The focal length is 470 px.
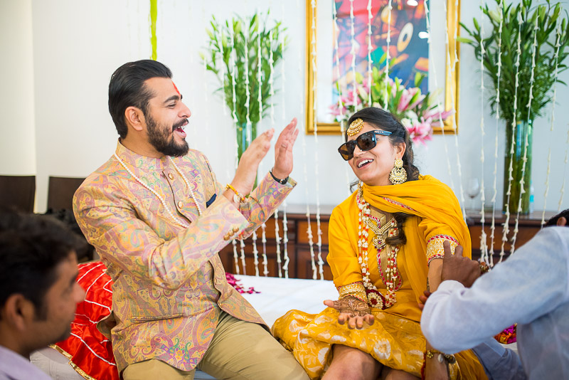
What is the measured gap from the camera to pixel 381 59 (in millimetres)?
3652

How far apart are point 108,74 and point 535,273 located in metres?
4.28

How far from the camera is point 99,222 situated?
143cm

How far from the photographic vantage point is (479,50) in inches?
138

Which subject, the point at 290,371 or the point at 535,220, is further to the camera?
the point at 535,220

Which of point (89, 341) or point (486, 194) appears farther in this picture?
point (486, 194)

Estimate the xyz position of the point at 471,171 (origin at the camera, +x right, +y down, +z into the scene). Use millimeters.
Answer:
(1483, -144, 3686)

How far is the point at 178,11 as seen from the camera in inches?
161

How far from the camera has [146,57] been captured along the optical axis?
420 centimetres

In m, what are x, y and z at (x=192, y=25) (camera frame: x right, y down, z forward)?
(-0.80, -1.43, 4.06)

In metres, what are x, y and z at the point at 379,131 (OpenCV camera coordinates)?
(0.36, -0.22, 1.78)

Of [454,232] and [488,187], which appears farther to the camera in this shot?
[488,187]

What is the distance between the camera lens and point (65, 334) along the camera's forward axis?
1.02 metres

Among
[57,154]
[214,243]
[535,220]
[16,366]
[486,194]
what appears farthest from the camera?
[57,154]

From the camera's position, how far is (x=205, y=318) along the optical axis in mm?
1608

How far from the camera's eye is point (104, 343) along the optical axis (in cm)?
173

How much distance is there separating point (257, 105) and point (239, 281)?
1.63 metres

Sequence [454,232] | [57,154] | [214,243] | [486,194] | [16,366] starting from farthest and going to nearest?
[57,154] > [486,194] > [454,232] > [214,243] > [16,366]

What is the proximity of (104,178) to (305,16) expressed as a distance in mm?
2814

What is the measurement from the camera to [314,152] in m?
3.99

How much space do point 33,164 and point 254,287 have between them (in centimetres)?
333

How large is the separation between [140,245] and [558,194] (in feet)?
11.0

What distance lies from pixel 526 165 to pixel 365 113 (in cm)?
196
